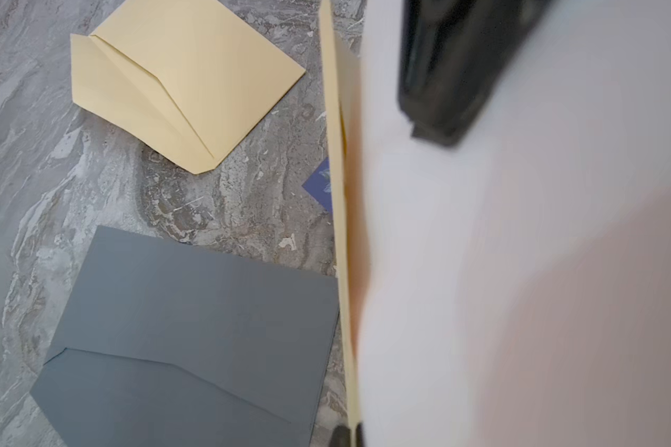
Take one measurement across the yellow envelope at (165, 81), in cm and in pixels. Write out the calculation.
Real span ≈ 14.5 cm
Opposite edges: (126, 130), (225, 7)
Apparent span = √((225 - 126)² + (130 - 7)²) = 158 px
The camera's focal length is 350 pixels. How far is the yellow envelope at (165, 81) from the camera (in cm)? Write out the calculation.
Distance from the camera = focal length · real span / apparent span = 350 · 14.5 / 158 = 32.1 cm
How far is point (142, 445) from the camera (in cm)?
24.2
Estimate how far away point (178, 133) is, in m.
0.304
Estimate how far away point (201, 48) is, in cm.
32.5
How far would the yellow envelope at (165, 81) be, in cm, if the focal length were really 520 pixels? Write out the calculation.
Distance from the camera = focal length · real span / apparent span = 520 · 14.5 / 158 = 47.7 cm
